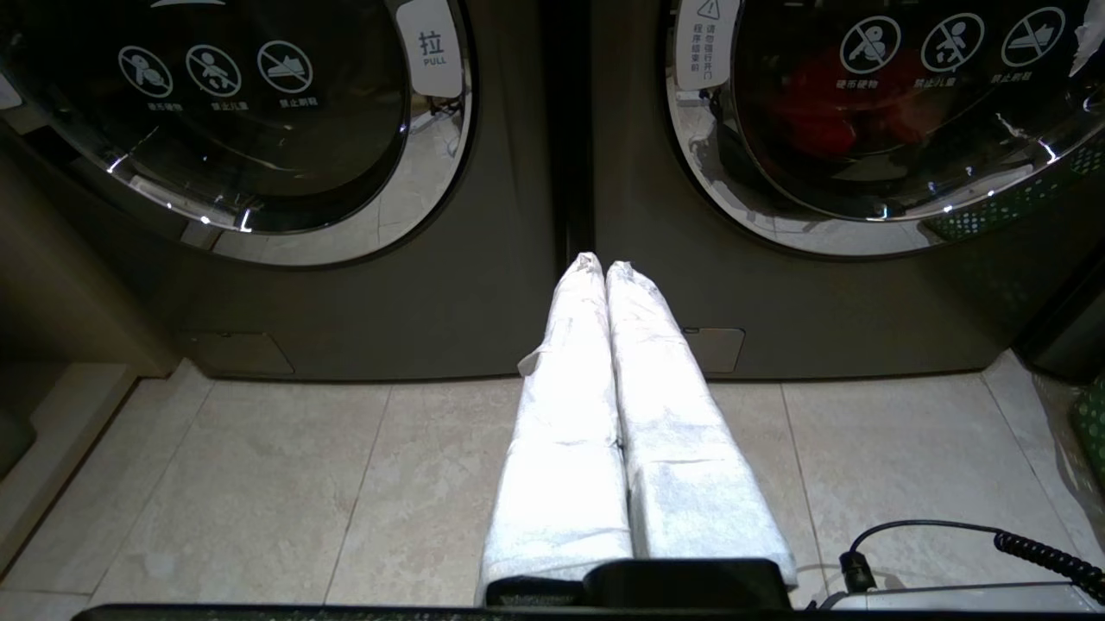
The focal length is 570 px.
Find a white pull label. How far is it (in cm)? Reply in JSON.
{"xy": [427, 76], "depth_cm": 60.1}
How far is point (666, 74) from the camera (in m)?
0.58
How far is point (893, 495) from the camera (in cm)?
82.9
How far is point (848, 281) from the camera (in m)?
0.78
